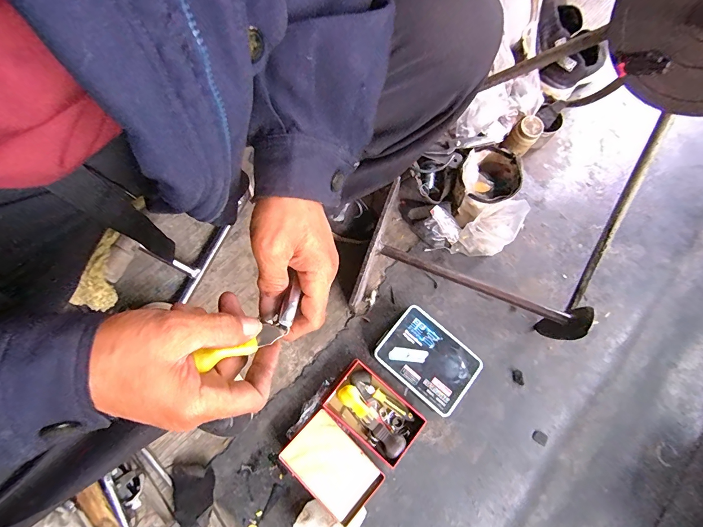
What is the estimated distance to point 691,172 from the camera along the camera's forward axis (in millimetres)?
737

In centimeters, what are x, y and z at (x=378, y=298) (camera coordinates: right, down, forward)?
(5.1, 6.5, 64.8)

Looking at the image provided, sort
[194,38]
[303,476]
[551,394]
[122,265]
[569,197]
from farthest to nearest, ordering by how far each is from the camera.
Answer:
[569,197] > [551,394] > [303,476] > [122,265] > [194,38]

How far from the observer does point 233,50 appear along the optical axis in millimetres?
186

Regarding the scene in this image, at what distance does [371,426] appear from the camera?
1.870 ft

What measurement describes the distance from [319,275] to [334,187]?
0.270 ft

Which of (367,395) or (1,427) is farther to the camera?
(367,395)

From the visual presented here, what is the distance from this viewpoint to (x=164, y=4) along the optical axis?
5.65 inches

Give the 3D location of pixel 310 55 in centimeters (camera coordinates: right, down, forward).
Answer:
(-2.9, -14.4, 24.3)

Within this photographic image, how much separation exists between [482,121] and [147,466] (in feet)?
2.634

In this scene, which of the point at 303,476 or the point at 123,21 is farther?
the point at 303,476

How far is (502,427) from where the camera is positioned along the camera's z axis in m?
0.599

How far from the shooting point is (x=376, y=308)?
642mm

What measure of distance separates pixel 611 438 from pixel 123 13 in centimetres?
81.4

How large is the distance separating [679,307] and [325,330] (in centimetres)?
67.7

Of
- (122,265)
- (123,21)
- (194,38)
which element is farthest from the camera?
(122,265)

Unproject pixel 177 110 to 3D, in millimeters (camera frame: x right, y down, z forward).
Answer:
(-84, -74, 170)

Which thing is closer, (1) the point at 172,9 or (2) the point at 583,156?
(1) the point at 172,9

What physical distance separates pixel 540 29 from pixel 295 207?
0.688m

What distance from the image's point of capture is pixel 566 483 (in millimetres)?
583

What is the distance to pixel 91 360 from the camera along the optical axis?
19.9 centimetres

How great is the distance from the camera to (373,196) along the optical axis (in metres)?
0.691

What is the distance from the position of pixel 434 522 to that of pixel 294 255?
1.759 feet
